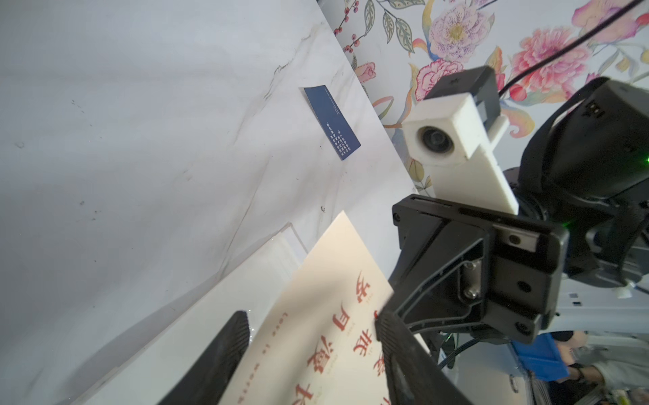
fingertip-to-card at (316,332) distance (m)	0.003
